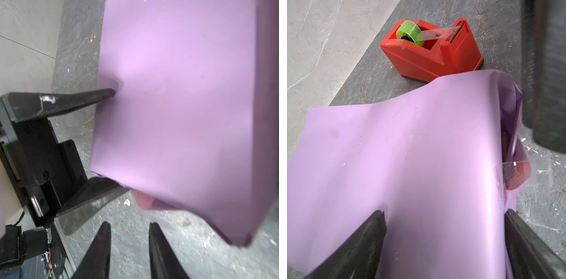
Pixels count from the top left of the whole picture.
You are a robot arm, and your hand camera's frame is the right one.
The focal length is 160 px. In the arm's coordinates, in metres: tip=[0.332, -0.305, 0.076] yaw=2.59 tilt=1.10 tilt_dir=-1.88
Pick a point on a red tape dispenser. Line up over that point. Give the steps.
Red tape dispenser: pixel (431, 53)
Spot straight below the gripper: (441, 222)
Gap right in the picture: about -0.018 m
Gap up in the picture: about 0.190 m
Picture right, in the arm's axes = (cos(yaw), sin(yaw)) = (cos(2.59), sin(2.59)) = (-0.852, 0.524)
Picture up, in the arm's axes = (-sin(yaw), cos(yaw)) = (-0.524, -0.852)
Move = gap right * picture right + gap up * picture up = -0.018 * (-0.852, 0.524) + 0.190 * (-0.524, -0.852) = (-0.084, -0.171) m
Target = tip + move = (0.332, -0.305) + (-0.084, -0.171) = (0.248, -0.476) m
Length of the move = sqrt((-0.084)^2 + (-0.171)^2) = 0.191 m
Lined up before moving (within 0.02 m)? 0.191 >= 0.02, so no
